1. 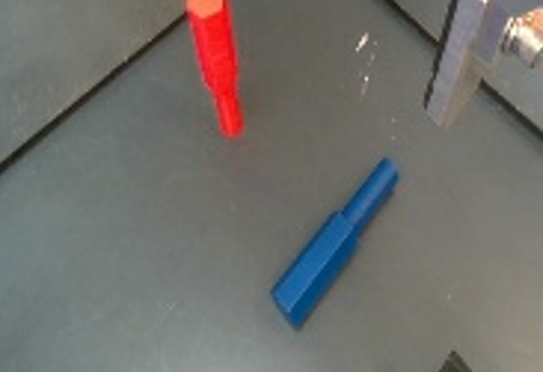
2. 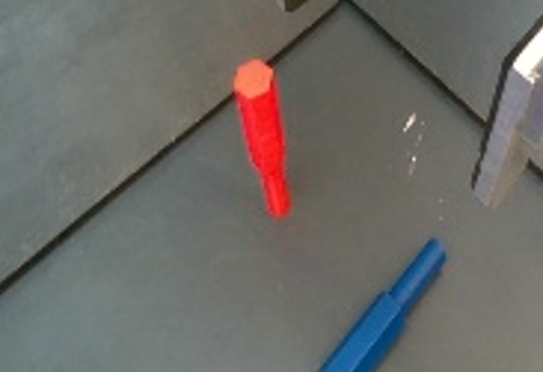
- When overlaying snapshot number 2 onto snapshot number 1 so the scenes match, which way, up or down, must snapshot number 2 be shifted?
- up
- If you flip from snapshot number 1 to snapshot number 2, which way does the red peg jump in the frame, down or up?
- down
